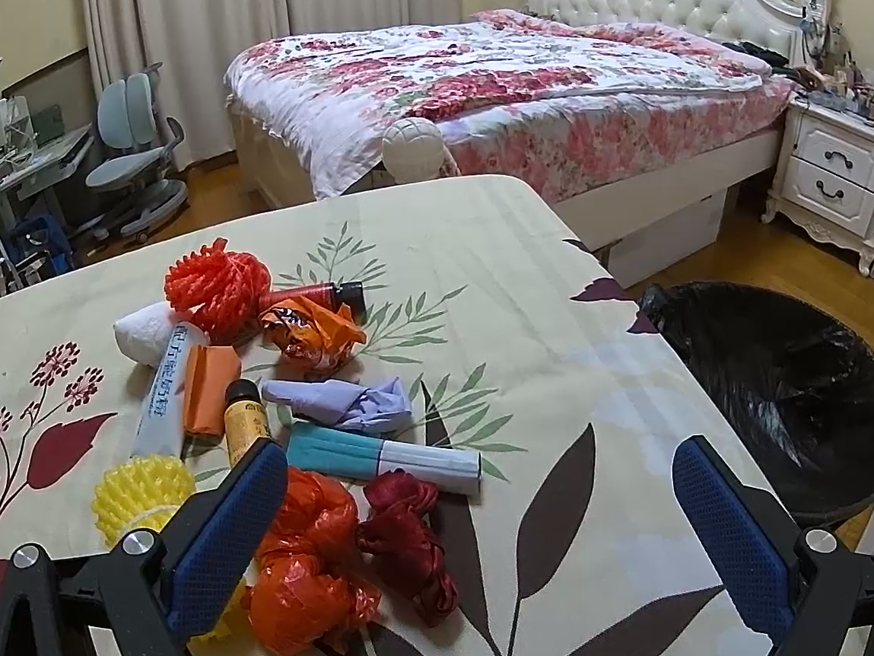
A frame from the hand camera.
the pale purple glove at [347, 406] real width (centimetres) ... 2.3
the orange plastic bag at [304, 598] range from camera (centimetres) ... 12.8
